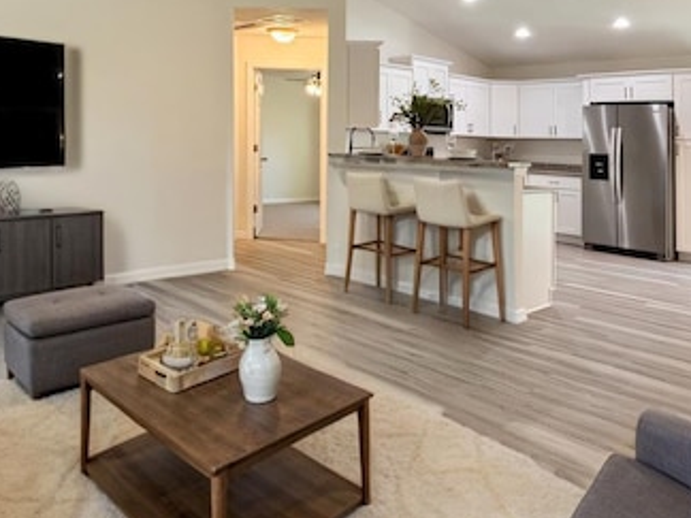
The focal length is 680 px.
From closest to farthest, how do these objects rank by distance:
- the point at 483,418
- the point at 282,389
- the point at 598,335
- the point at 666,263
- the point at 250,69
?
the point at 282,389 → the point at 483,418 → the point at 598,335 → the point at 666,263 → the point at 250,69

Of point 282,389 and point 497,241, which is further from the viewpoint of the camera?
point 497,241

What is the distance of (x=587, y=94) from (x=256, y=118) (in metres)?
4.20

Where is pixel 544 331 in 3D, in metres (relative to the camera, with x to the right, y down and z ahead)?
(1.35, 0.49, 4.64)

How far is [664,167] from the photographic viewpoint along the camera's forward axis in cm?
756

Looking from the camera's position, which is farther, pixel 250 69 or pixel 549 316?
pixel 250 69

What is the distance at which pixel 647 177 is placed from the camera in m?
7.67

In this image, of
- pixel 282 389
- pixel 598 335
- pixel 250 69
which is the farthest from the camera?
pixel 250 69

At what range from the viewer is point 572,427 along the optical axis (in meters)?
3.09

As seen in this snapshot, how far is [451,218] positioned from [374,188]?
88 centimetres

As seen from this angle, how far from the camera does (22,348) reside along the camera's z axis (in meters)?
3.26

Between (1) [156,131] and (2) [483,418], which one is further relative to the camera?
(1) [156,131]

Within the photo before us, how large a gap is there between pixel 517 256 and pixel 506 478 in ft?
8.12

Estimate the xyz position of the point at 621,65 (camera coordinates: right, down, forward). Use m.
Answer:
(3.42, -2.41, 8.50)

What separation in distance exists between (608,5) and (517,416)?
5425 mm

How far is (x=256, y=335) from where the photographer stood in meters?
2.22

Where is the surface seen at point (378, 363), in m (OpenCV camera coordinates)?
(0.19, 0.60, 3.94)

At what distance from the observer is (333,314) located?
16.4 ft

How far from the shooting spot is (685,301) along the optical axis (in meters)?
5.65

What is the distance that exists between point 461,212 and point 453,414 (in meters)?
1.87

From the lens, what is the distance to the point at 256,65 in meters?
8.82

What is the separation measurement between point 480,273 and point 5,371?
128 inches

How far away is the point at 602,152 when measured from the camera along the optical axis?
8.05m
